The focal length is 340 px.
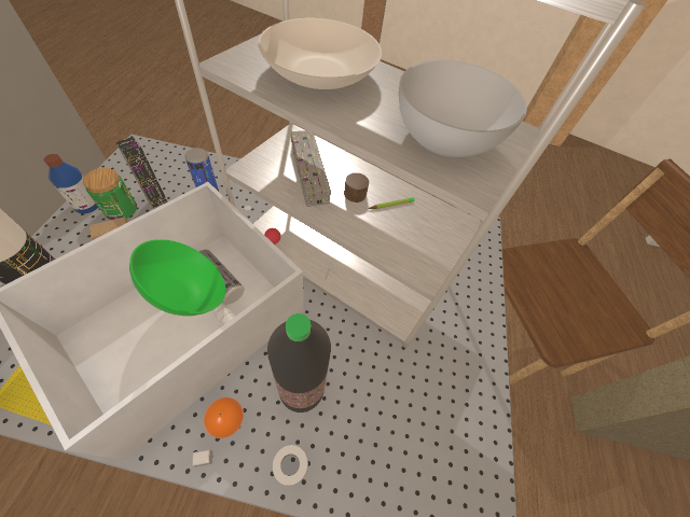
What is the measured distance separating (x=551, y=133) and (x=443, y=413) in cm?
55.3

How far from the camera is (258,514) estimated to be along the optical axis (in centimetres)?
112.6

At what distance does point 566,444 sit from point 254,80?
163.6 centimetres

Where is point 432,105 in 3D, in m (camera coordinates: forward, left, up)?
(0.470, -0.121, 0.212)

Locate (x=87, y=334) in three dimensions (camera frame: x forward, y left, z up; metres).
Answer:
(0.681, 0.514, -0.152)

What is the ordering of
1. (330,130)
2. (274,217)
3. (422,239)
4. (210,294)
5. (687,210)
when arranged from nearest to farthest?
(330,130), (422,239), (210,294), (274,217), (687,210)

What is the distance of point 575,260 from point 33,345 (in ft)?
5.047

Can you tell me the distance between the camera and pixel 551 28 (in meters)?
2.195

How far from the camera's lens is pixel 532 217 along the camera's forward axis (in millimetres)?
2022

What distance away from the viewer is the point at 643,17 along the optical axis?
1.787 m

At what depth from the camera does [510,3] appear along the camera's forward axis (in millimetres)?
2218

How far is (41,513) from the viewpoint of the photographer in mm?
1078

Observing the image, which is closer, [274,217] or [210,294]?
[210,294]

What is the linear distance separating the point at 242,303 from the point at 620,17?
71.3cm

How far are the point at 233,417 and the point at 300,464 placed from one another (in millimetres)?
139

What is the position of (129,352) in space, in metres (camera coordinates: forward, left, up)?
(0.669, 0.422, -0.185)

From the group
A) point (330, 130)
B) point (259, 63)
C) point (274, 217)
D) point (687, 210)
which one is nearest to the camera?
point (330, 130)

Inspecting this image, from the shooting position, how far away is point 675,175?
98.7 cm

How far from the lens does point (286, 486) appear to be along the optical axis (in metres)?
0.575

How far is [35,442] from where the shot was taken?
0.577 metres

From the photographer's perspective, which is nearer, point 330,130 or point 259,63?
point 330,130

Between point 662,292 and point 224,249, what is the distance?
86.63 inches

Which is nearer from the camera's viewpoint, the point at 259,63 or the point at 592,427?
the point at 259,63
